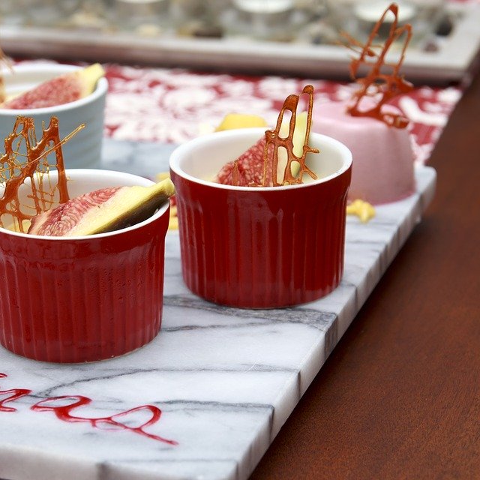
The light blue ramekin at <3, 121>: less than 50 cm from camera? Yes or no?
No.

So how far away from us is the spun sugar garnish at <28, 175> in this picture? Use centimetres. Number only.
59

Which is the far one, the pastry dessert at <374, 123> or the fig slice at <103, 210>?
pastry dessert

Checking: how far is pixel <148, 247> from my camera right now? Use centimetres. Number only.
57

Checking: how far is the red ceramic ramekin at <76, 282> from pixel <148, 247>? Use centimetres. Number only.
3

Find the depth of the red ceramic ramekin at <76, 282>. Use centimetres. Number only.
57

